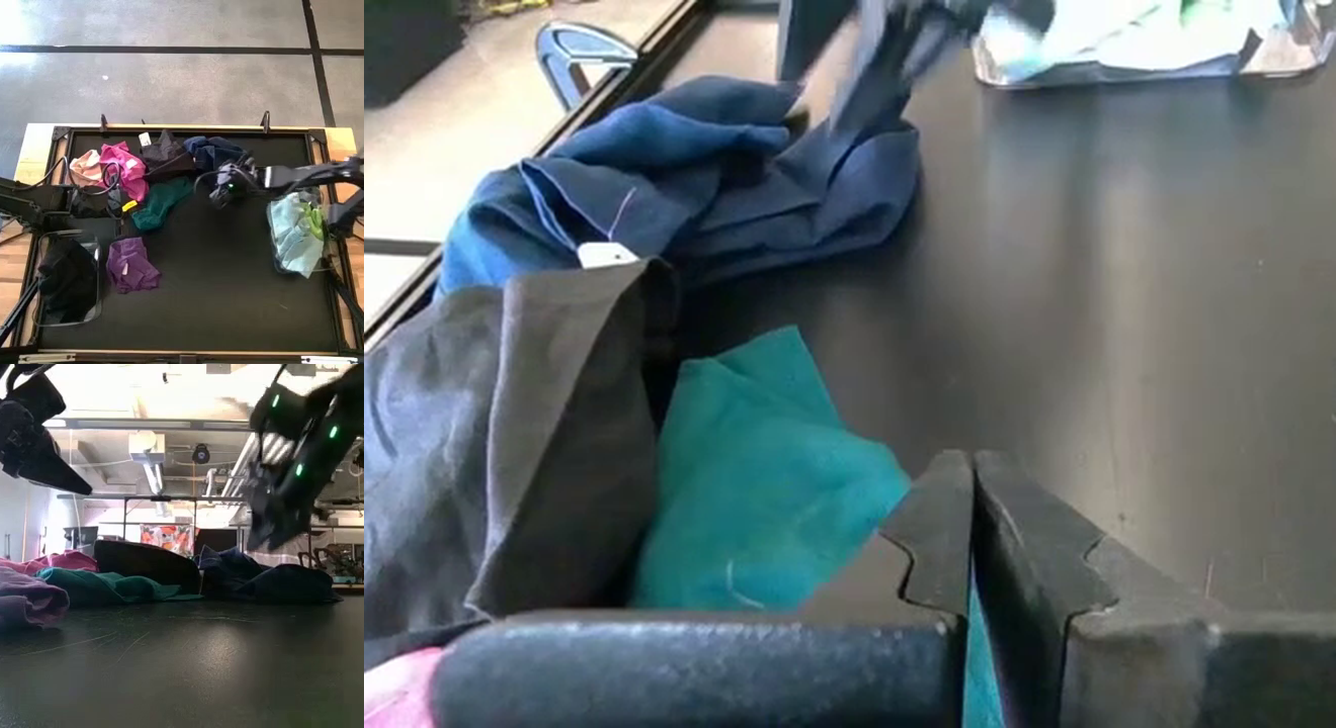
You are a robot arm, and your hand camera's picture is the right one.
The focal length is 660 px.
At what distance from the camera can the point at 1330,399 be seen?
25.0 cm

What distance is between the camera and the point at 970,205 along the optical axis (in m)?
0.38

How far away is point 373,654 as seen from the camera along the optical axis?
0.755 ft

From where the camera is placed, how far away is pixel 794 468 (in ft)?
0.82

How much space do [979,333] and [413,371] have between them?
233 mm

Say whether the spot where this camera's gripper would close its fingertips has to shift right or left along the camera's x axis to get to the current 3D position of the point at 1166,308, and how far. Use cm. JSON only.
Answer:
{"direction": "right", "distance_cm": 12.9}

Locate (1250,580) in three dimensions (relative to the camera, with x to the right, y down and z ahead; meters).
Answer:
(0.139, 0.076, 0.213)

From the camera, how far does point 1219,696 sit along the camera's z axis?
3.5 centimetres

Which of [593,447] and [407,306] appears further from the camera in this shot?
[407,306]

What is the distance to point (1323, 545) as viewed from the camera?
21.5cm

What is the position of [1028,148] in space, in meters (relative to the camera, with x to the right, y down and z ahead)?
(0.112, -0.135, 0.402)

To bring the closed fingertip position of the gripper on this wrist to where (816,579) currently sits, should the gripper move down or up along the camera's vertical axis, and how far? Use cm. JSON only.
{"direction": "down", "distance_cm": 4.9}

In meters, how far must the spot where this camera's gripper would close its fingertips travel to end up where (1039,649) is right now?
0.04

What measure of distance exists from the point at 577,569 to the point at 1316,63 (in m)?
0.50

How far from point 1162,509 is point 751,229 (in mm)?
238

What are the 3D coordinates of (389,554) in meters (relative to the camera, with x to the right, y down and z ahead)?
(-0.155, 0.065, 0.236)

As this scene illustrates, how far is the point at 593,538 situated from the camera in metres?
0.22

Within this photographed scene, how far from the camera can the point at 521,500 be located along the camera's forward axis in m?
0.20

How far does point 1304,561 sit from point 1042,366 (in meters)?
0.13

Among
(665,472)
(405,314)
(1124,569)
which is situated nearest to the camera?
(1124,569)

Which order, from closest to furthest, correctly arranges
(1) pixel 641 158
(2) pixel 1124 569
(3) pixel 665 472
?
(2) pixel 1124 569 < (3) pixel 665 472 < (1) pixel 641 158

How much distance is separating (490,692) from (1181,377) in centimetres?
28.6

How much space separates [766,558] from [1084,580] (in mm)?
175

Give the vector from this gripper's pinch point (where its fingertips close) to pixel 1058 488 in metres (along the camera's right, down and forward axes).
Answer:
(0.061, 0.029, 0.143)

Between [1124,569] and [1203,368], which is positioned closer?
[1124,569]

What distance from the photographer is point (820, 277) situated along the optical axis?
0.36m
